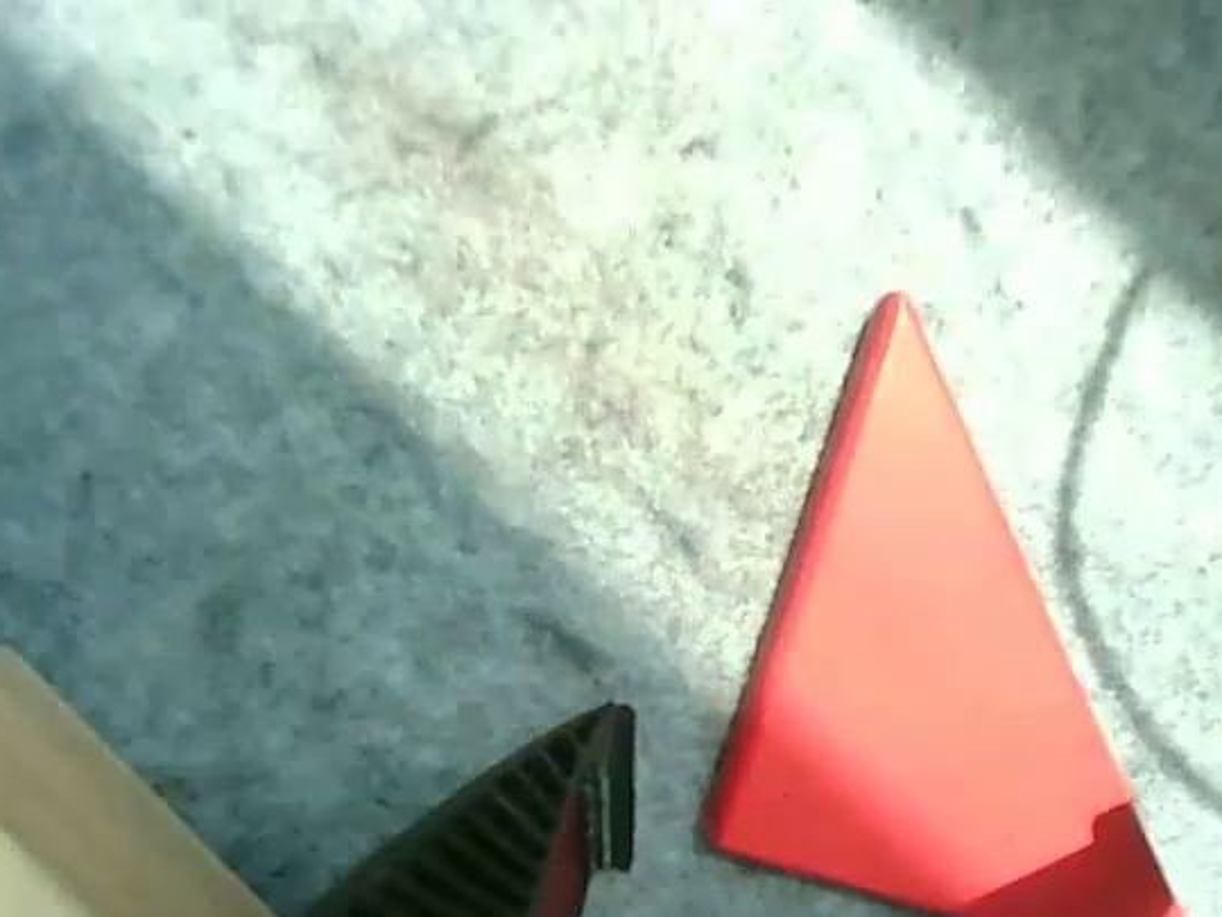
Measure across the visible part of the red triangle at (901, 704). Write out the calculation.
Physical span ≈ 4.8 cm
Endpoints: (713, 791), (1055, 634)
Apparent span = √((1055 − 713)² + (791 − 634)²) = 376 px
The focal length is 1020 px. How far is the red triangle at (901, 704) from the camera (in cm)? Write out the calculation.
Distance = focal length × physical span ÷ apparent span = 1020 × 4.8 ÷ 376 = 13.0 cm
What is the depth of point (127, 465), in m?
0.117
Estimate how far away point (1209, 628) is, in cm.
13.8
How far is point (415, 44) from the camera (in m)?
0.117
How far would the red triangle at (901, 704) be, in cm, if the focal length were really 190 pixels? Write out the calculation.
Distance = focal length × physical span ÷ apparent span = 190 × 4.8 ÷ 376 = 2.4 cm
